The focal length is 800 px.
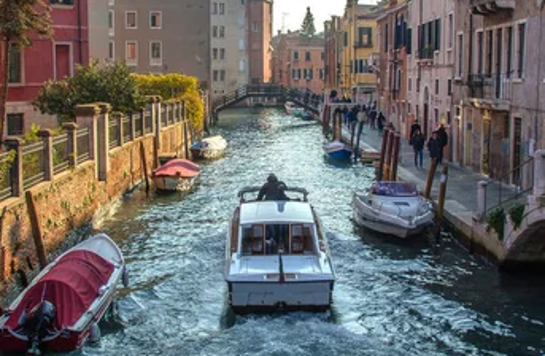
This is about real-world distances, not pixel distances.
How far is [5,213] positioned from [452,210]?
11.4 m

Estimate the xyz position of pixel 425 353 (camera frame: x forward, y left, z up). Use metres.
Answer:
(12.91, -2.46, -2.83)

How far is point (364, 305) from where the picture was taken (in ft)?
51.2

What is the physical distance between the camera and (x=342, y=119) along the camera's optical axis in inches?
2325

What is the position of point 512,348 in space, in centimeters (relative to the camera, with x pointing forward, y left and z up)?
(1317, -397, -282)

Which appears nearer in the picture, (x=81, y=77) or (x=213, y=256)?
(x=213, y=256)

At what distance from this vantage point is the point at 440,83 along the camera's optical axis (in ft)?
112

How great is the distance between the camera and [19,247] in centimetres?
1666

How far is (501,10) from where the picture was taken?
24.1 metres

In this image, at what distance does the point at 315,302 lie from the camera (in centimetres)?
1432

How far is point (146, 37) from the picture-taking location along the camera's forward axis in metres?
71.8

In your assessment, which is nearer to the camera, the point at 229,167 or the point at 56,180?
the point at 56,180

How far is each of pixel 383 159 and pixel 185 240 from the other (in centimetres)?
1157

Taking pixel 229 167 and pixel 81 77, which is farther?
pixel 229 167

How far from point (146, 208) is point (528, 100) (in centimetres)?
1255

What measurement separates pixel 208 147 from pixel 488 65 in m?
20.0

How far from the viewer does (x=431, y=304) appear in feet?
51.6

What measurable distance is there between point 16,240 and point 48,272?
301 centimetres

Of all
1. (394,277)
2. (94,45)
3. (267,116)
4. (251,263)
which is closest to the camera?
(251,263)

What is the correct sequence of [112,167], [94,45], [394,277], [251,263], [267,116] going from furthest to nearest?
1. [267,116]
2. [94,45]
3. [112,167]
4. [394,277]
5. [251,263]

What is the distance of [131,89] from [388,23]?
24.8m

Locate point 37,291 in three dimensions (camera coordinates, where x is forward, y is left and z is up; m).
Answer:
(12.90, 3.74, -1.80)

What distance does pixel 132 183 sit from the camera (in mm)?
29961
